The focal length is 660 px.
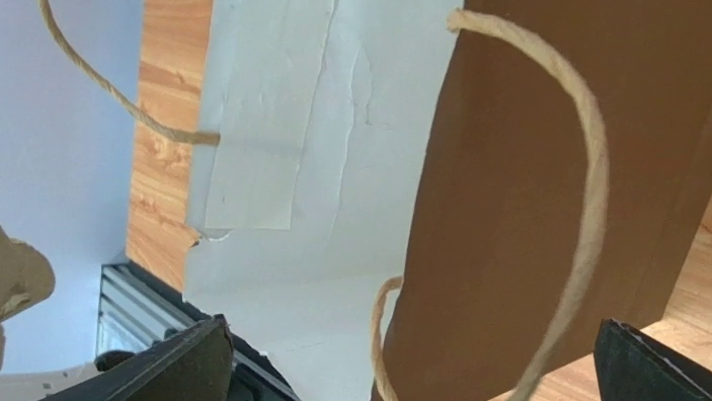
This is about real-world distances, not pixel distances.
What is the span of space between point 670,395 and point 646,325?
31.4cm

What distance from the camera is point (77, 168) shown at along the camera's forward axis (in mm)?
952

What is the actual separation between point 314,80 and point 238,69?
0.036 m

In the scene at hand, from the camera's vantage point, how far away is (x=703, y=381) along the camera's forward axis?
9.5 cm

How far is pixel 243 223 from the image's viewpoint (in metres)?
0.289

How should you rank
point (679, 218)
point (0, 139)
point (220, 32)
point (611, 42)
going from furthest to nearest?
point (0, 139) → point (679, 218) → point (220, 32) → point (611, 42)

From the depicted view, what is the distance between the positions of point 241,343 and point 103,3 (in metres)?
0.491

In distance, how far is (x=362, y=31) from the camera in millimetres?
295

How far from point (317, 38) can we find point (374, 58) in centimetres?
3.0

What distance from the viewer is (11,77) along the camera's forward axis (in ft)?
2.879

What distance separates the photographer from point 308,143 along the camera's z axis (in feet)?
0.977

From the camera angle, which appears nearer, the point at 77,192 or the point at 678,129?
the point at 678,129

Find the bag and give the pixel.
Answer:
(580, 123)

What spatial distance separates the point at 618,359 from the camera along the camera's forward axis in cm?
12.5

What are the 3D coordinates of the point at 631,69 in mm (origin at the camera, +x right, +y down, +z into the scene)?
(109, -52, 254)

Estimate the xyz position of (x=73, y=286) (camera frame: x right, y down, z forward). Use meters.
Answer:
(-0.415, 0.129, 0.993)

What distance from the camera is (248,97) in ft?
0.906

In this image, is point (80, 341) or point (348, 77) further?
point (80, 341)
